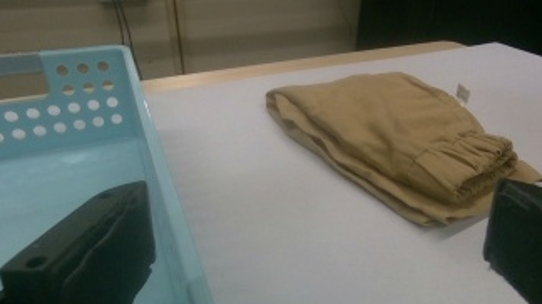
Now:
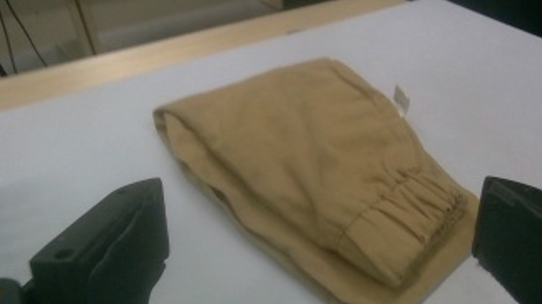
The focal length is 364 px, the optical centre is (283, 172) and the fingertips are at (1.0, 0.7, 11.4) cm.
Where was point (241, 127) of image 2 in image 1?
[334, 102]
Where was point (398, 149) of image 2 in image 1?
[459, 125]
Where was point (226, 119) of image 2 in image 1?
[323, 97]
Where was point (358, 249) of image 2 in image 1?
[425, 171]
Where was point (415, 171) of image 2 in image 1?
[473, 132]
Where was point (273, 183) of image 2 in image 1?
[358, 135]
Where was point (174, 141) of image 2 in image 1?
[283, 109]
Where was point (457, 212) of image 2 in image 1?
[504, 158]
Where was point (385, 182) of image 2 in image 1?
[447, 140]
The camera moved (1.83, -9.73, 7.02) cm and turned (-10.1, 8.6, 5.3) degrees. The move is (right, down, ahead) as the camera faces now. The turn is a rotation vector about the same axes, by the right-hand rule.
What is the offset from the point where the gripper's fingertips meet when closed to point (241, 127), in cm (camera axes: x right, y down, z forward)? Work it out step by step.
In image 1: (334, 102)
Lens distortion: small
Corrected for the turn = (334, 102) rotated by (10.1, -8.6, -5.3) degrees = (270, 31)
Shift in y = 31 − 127 = -96 px
Pixels from centre = 31 − 172 = -141 px
Depth = (focal length × move down − pixels from centre × move ahead) ÷ shift = (364 × (-9.73) − (-141) × 7.02) ÷ (-96) = (-3541.72 − (-989.82)) ÷ (-96) = -2551.9 ÷ (-96) = 26.6 cm
Right of the camera = (x − centre x) × depth ÷ focal length = (241 − 283) × 26.6 ÷ 364 = -3.1 cm
Down from the camera = (y − centre y) × depth ÷ focal length = (127 − 172) × 26.6 ÷ 364 = -3.3 cm
Offset = (right, down, depth) − fingertips = (-3.1, -3.3, 26.6) − (1.0, 0.7, 11.4) = (-4.1, -4.0, 15.2) cm
If I closed now, would that point be between the fingertips? no
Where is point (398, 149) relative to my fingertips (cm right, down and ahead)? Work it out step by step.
In image 1: (459, 125)
Lens distortion: small
Corrected for the turn = (459, 125) rotated by (10.1, -8.6, -5.3) degrees = (394, 49)
Shift in y = 49 − 149 = -100 px
Pixels from centre = 49 − 172 = -123 px
Depth = (focal length × move down − pixels from centre × move ahead) ÷ shift = (364 × (-9.73) − (-123) × 7.02) ÷ (-100) = (-3541.72 − (-863.46)) ÷ (-100) = -2678.26 ÷ (-100) = 26.8 cm
Right of the camera = (x − centre x) × depth ÷ focal length = (398 − 283) × 26.8 ÷ 364 = 8.5 cm
Down from the camera = (y − centre y) × depth ÷ focal length = (149 − 172) × 26.8 ÷ 364 = -1.7 cm
Offset = (right, down, depth) − fingertips = (8.5, -1.7, 26.8) − (1.0, 0.7, 11.4) = (7.5, -2.4, 15.4) cm
If I closed now, would that point be between the fingertips? no
